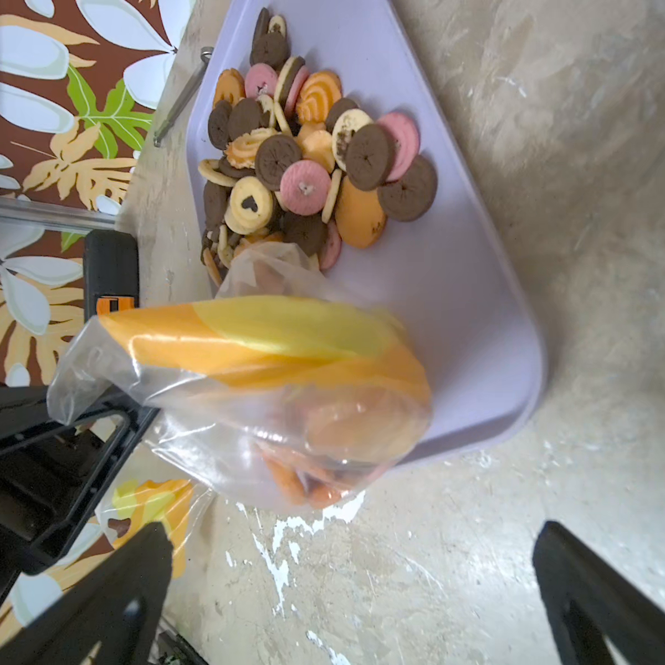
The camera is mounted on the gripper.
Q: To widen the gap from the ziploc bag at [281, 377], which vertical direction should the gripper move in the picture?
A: down
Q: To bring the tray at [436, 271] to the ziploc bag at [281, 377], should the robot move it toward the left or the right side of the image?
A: left
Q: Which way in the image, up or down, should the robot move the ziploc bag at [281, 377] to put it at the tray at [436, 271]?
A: up
